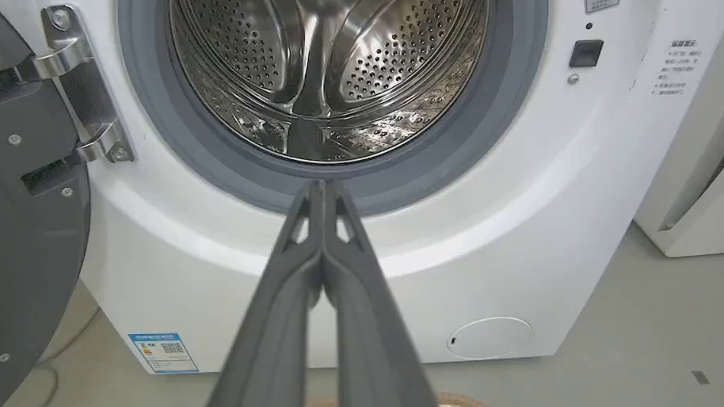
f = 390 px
Prompt: Find the distance between the surface at (x=458, y=290) and the surface at (x=579, y=91).
Response: 26.0 cm

Prompt: Tell me the distance between the camera and the surface at (x=689, y=387).
Response: 60.8 cm

Prompt: Check whether the distance from the camera to the surface at (x=92, y=313) exceeds 100 cm.
Response: No

Prompt: Can you tell how far the surface at (x=620, y=276) is from the camera?
Response: 76.3 cm

Prompt: depth of the surface at (x=648, y=268)
Response: 77.6 cm

